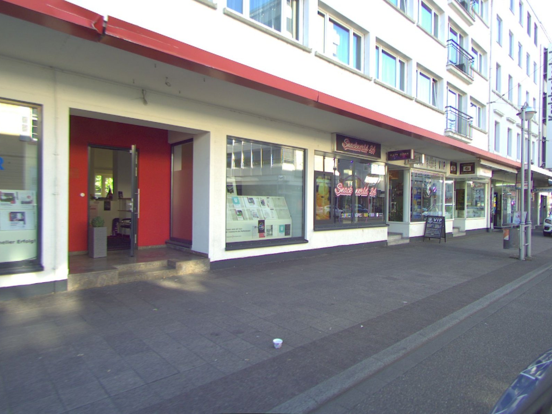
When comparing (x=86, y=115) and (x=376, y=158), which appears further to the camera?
(x=376, y=158)

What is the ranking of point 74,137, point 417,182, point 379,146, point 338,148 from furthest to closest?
point 417,182
point 379,146
point 338,148
point 74,137

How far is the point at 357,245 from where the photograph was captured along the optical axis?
10751 millimetres

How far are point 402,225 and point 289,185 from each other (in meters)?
6.07

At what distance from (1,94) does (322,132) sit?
7.13 metres

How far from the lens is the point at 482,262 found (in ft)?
29.9

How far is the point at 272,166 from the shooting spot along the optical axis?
10160mm

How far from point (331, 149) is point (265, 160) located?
78.5 inches

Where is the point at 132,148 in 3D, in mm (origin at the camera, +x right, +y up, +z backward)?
(-3356, 1325, -7808)

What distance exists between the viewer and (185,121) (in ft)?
21.6

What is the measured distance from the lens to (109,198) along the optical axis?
1173cm

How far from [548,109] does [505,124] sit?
12418mm

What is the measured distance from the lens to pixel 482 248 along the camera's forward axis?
12.0 meters

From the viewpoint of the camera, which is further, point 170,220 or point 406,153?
point 406,153

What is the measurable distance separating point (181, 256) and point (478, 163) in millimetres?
13313

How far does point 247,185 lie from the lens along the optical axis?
11004mm

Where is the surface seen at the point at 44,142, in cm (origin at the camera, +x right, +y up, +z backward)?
(-347, 94, -493)

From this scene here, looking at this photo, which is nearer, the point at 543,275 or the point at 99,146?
the point at 99,146

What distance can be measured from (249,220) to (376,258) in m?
3.56

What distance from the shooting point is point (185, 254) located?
7.31m

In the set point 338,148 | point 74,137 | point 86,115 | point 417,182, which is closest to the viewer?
point 86,115

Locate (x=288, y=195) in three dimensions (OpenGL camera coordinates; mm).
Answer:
(355, 318, -9687)

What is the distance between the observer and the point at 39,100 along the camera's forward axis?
4.89 meters
